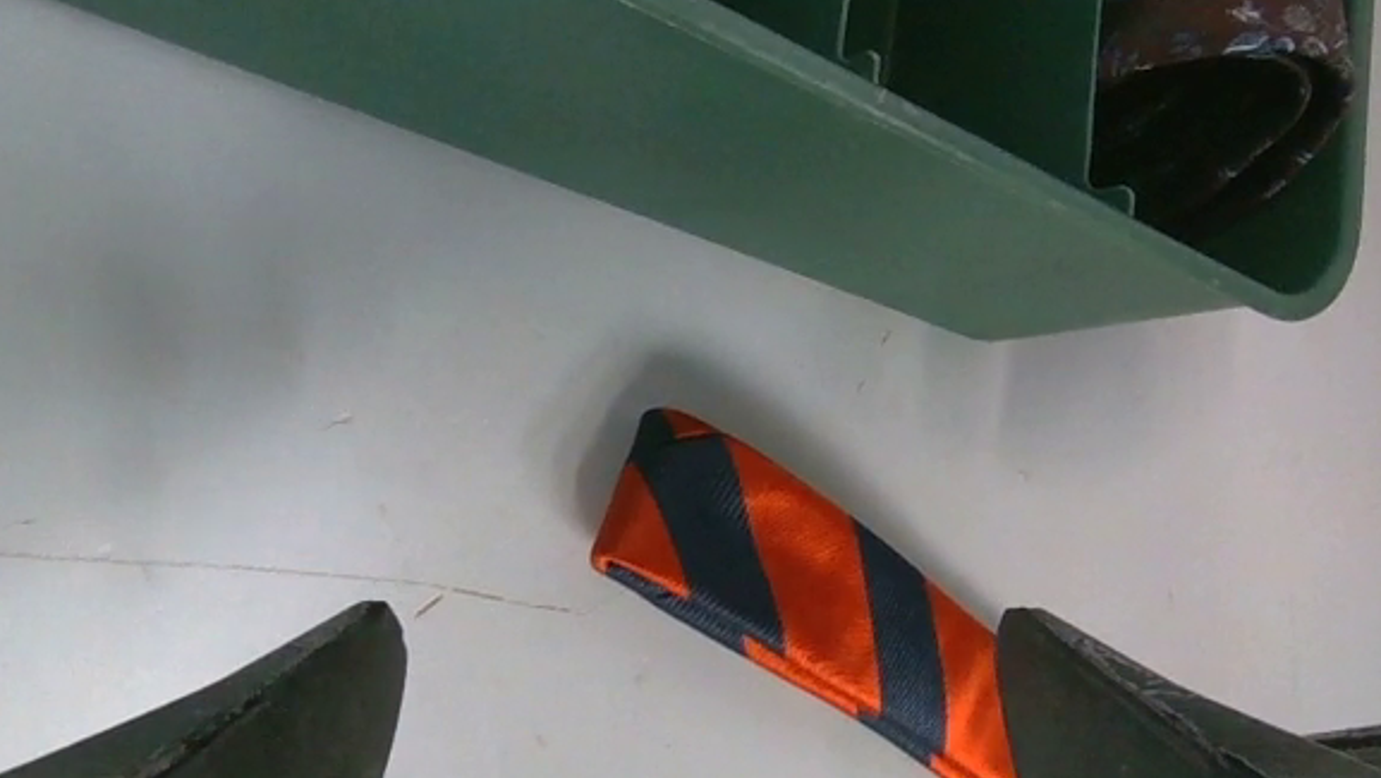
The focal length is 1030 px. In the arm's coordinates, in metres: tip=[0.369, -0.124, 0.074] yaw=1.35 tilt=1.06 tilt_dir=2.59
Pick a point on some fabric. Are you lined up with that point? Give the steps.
Fabric: pixel (733, 546)
Spot straight below the gripper: (530, 620)
Error right in the image ~ 0.036 m
Error up in the image ~ 0.014 m
Image right, in the arm's axes = (cos(yaw), sin(yaw)) = (cos(1.35), sin(1.35)) = (0.219, 0.976)
Image up, in the arm's axes = (-sin(yaw), cos(yaw)) = (-0.976, 0.219)
Move = error right * image right + error up * image up = 0.036 * (0.219, 0.976) + 0.014 * (-0.976, 0.219) = (-0.006, 0.038) m
New position = tip + move = (0.369, -0.124) + (-0.006, 0.038) = (0.363, -0.086) m
Length of the move = sqrt((-0.006)**2 + 0.038**2) = 0.038 m
Lined up (within 0.02 m)? 0.038 >= 0.02, so no
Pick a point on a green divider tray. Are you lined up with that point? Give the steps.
Green divider tray: pixel (810, 92)
Spot straight below the gripper: (530, 620)
Error right in the image ~ 0.008 m
Error up in the image ~ 0.075 m
Image right, in the arm's axes = (cos(yaw), sin(yaw)) = (cos(1.35), sin(1.35)) = (0.219, 0.976)
Image up, in the arm's axes = (-sin(yaw), cos(yaw)) = (-0.976, 0.219)
Move = error right * image right + error up * image up = 0.008 * (0.219, 0.976) + 0.075 * (-0.976, 0.219) = (-0.071, 0.024) m
New position = tip + move = (0.369, -0.124) + (-0.071, 0.024) = (0.298, -0.100) m
Length of the move = sqrt((-0.071)**2 + 0.024**2) = 0.075 m
Lined up (within 0.02 m)? 0.075 >= 0.02, so no
